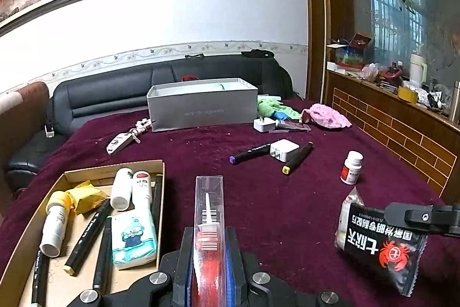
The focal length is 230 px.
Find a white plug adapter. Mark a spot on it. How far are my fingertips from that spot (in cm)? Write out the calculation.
Where the fingertips would meet: pixel (206, 236), depth ≈ 13.1 cm
White plug adapter: pixel (264, 124), depth ≈ 54.0 cm
Forward = object depth − fingertip depth = 54.0 − 13.1 = 40.9 cm
Right of the fingertips ≈ 14.3 cm
Down from the fingertips ≈ -16.6 cm
Total distance = √(forward² + right² + down²) = √(40.9² + 14.3² + (-16.6)²) = 46.4 cm
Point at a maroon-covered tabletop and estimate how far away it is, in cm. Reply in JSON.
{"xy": [280, 209], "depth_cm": 32.2}
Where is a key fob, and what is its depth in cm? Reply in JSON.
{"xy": [121, 143], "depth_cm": 50.5}
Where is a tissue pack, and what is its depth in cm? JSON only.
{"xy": [134, 236], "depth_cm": 24.9}
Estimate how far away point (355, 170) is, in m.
0.339
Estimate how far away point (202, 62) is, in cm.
148.8
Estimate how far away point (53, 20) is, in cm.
117.1
